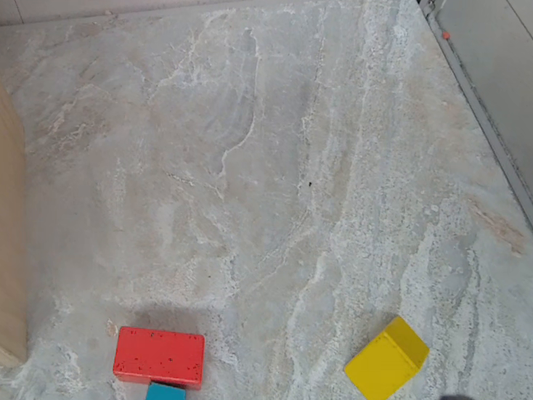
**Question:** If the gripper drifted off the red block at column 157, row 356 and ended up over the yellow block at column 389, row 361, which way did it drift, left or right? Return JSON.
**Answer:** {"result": "right"}

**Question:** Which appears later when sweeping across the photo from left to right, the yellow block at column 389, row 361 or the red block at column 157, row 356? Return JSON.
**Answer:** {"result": "the yellow block"}

